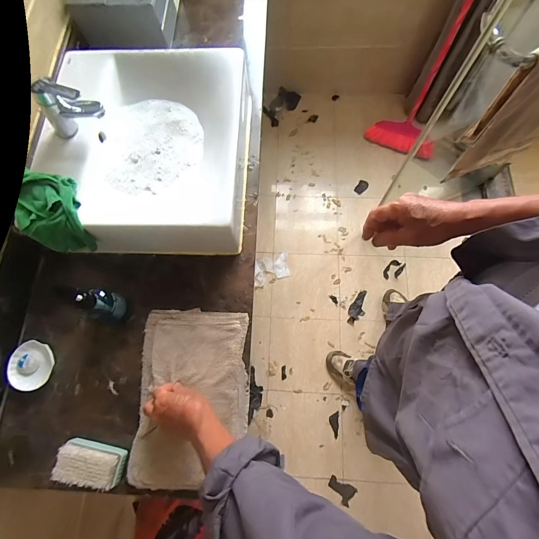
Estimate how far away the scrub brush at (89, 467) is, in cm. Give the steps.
Edge pixels: (56, 457), (123, 473)
Actual span parallel to the image plane ~ 13.8 cm
Span in the image = sqrt((123 - 56)**2 + (473 - 457)**2) = 69 px
Focal length ~ 310 px
Distance from the camera = focal length * actual span / span in the image = 310 * 13.8 / 69 = 62.0 cm
